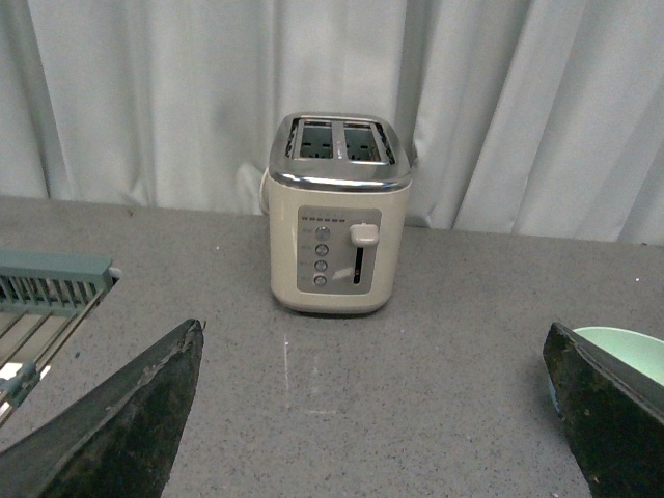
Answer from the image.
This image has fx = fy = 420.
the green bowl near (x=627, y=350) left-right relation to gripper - right
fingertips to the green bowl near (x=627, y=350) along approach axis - 0.223 m
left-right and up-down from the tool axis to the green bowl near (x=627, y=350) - 0.280 m to the right, 0.215 m down
